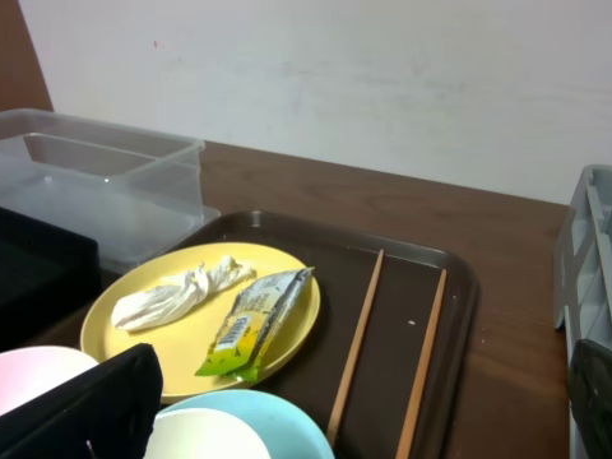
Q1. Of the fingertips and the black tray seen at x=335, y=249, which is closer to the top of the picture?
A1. the black tray seen at x=335, y=249

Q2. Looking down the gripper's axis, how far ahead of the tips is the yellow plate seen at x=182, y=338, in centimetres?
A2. 19.0

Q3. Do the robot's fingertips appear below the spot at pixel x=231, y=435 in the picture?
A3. no

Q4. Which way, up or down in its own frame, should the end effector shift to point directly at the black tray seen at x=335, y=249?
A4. down

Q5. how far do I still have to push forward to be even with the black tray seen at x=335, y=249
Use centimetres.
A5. 32.9

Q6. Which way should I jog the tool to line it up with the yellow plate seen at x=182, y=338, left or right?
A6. left

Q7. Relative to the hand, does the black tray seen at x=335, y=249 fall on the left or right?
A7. left

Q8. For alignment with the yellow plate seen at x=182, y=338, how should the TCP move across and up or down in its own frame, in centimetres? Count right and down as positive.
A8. (-13.9, 14.7)

